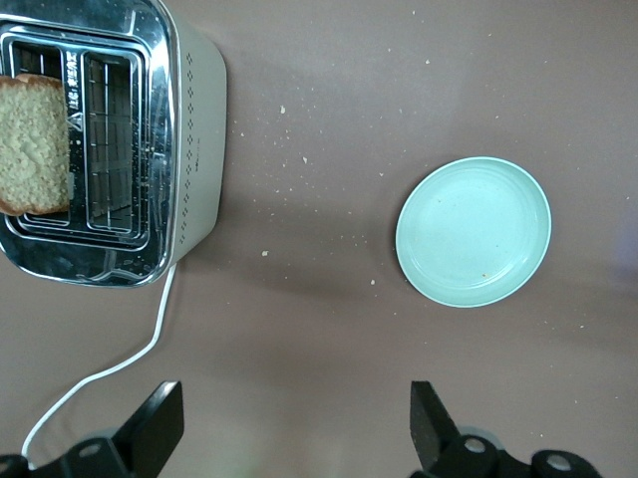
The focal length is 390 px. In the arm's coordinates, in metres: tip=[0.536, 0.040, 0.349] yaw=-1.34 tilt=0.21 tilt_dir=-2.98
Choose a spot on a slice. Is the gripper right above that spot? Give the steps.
Slice: at (34, 133)
Spot straight below the gripper: (317, 210)
Offset right in the picture ≈ -0.209 m
Offset up in the picture ≈ 0.106 m
Picture right, in the arm's axes = (cos(yaw), sin(yaw)) = (cos(-1.34), sin(-1.34)) = (0.229, -0.973)
Picture up, in the arm's axes = (-sin(yaw), cos(yaw)) = (0.973, 0.229)
Move = offset right · picture right + offset up · picture up = -0.209 · (0.229, -0.973) + 0.106 · (0.973, 0.229) = (0.055, 0.228) m
Goal = tip + move = (0.536, 0.040) + (0.055, 0.228) = (0.591, 0.268) m
Length of the move = √(0.055² + 0.228²) = 0.235 m
Lined up (within 0.02 m)? 0.235 ≥ 0.02, so no
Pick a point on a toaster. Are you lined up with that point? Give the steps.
Toaster: at (143, 79)
Spot straight below the gripper: (317, 210)
Offset right in the picture ≈ -0.123 m
Offset up in the picture ≈ 0.144 m
Picture right, in the arm's axes = (cos(yaw), sin(yaw)) = (cos(-1.34), sin(-1.34)) = (0.229, -0.973)
Picture up, in the arm's axes = (-sin(yaw), cos(yaw)) = (0.973, 0.229)
Move = offset right · picture right + offset up · picture up = -0.123 · (0.229, -0.973) + 0.144 · (0.973, 0.229) = (0.112, 0.153) m
Goal = tip + move = (0.536, 0.040) + (0.112, 0.153) = (0.648, 0.193) m
Length of the move = √(0.112² + 0.153²) = 0.190 m
Lined up (within 0.02 m)? 0.190 ≥ 0.02, so no
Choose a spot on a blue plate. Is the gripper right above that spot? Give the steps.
Blue plate: at (475, 224)
Spot straight below the gripper: (317, 210)
Offset right in the picture ≈ 0.205 m
Offset up in the picture ≈ -0.023 m
Picture right, in the arm's axes = (cos(yaw), sin(yaw)) = (cos(-1.34), sin(-1.34)) = (0.229, -0.973)
Picture up, in the arm's axes = (-sin(yaw), cos(yaw)) = (0.973, 0.229)
Move = offset right · picture right + offset up · picture up = 0.205 · (0.229, -0.973) + (-0.023) · (0.973, 0.229) = (0.025, -0.205) m
Goal = tip + move = (0.536, 0.040) + (0.025, -0.205) = (0.561, -0.165) m
Length of the move = √(0.025² + (-0.205)²) = 0.207 m
Lined up (within 0.02 m)? 0.207 ≥ 0.02, so no
